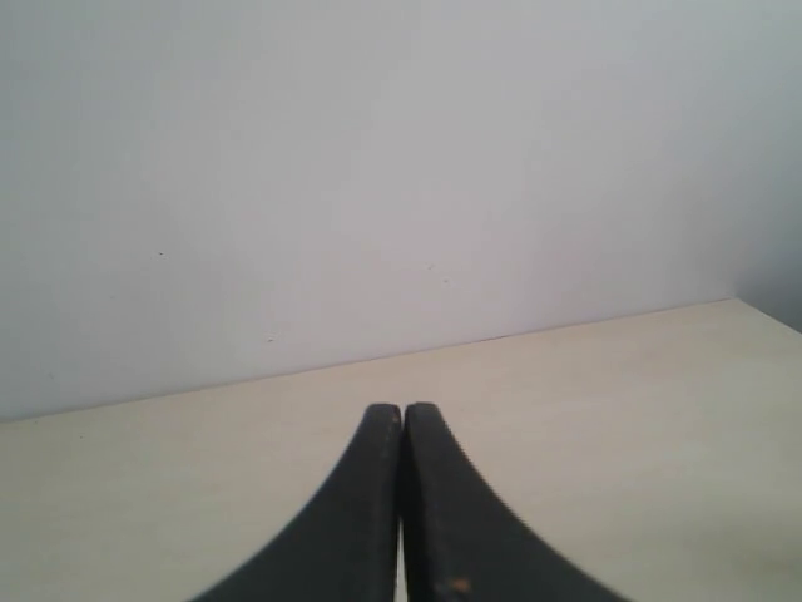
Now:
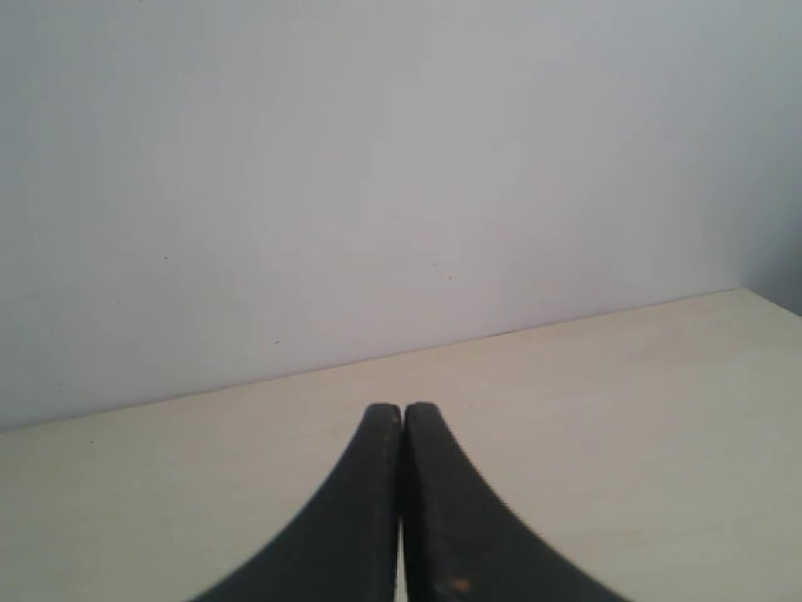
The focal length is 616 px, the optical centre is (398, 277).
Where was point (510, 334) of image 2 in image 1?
[505, 338]
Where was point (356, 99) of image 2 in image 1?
[358, 100]
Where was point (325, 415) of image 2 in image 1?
[318, 415]
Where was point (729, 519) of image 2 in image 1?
[720, 528]
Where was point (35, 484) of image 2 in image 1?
[26, 477]
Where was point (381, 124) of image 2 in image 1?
[382, 126]
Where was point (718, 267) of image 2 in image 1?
[713, 277]
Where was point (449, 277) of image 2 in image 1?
[446, 280]
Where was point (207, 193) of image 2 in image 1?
[206, 190]
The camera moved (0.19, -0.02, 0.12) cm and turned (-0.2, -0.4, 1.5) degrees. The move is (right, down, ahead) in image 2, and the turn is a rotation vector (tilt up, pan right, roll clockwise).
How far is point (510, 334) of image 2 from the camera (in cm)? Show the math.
Same point in image 1: (505, 338)
Lens distortion: small
With the camera's turn undone = (505, 338) rotated by (0.2, 0.4, -1.5) degrees = (511, 333)
Parallax in x = 511 - 510 = 1 px, too small to triangulate
Estimated depth: about 71.3 cm
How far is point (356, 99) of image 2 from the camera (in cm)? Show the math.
Same point in image 1: (358, 100)
Lens distortion: small
With the camera's turn undone = (358, 100) rotated by (0.2, 0.4, -1.5) degrees = (358, 99)
Parallax in x = 358 - 356 = 2 px, too small to triangulate
Estimated depth: about 61.5 cm
